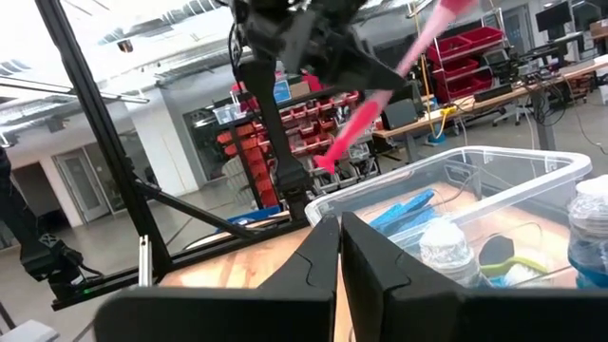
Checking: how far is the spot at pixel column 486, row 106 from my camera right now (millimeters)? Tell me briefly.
The camera sees the spot at pixel column 486, row 106 at a depth of 2370 millimeters.
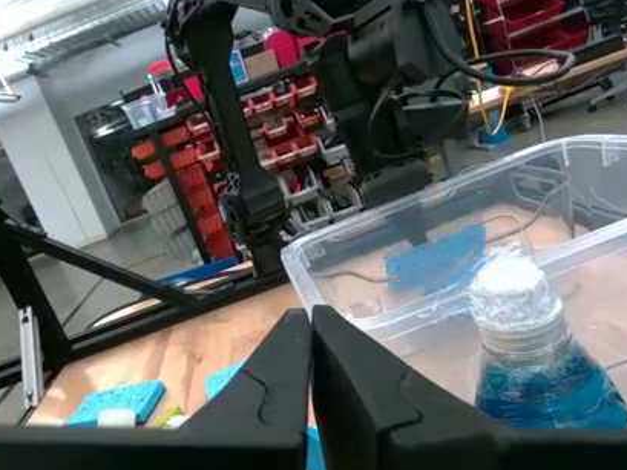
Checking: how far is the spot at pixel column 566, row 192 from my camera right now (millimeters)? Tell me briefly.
The camera sees the spot at pixel column 566, row 192 at a depth of 441 millimeters.
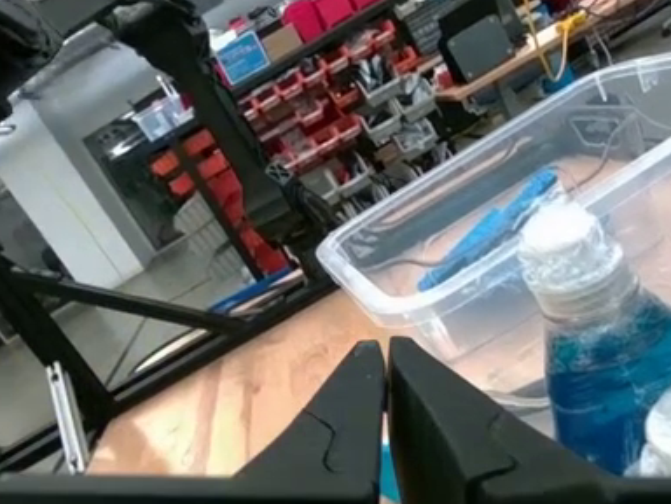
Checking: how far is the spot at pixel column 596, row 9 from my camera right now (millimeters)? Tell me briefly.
The camera sees the spot at pixel column 596, row 9 at a depth of 2293 millimeters.
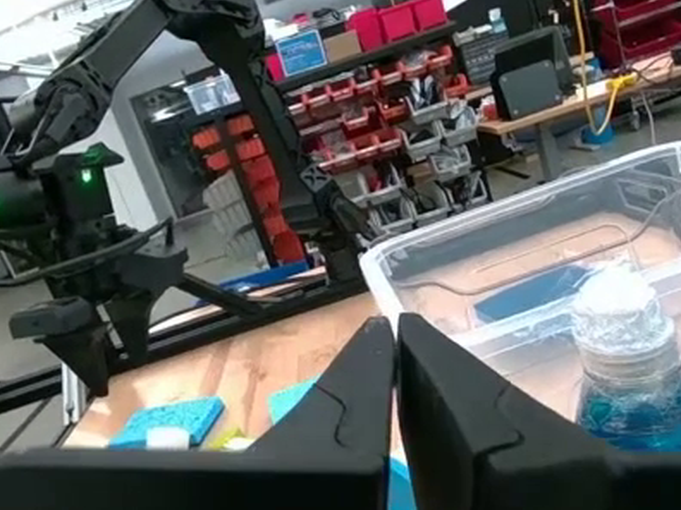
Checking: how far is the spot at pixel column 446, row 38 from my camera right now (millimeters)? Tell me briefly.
The camera sees the spot at pixel column 446, row 38 at a depth of 2251 millimeters.
